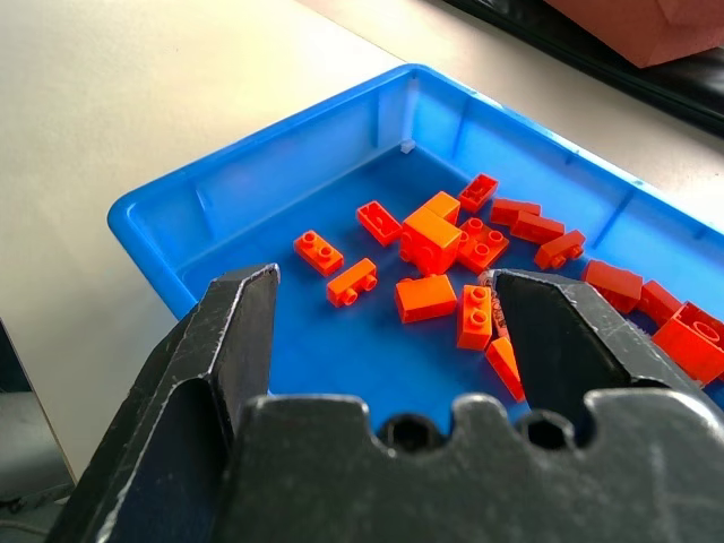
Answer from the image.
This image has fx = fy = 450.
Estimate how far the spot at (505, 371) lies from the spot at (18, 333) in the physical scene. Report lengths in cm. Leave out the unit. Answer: 26.9
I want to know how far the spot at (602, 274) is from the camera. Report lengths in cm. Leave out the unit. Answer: 26.0
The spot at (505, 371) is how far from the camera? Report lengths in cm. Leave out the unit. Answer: 22.7
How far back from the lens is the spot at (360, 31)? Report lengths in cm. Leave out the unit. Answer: 48.3
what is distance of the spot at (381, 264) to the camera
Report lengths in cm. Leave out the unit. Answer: 27.9
